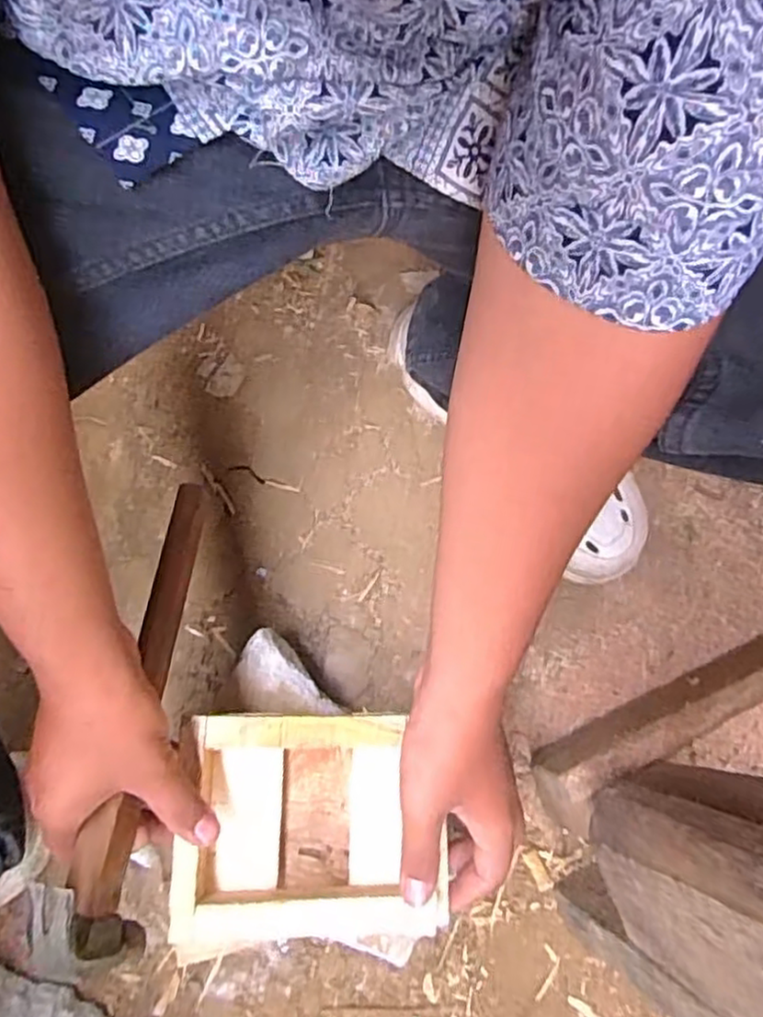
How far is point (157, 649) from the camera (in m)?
0.401
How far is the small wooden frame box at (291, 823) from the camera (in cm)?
42.2
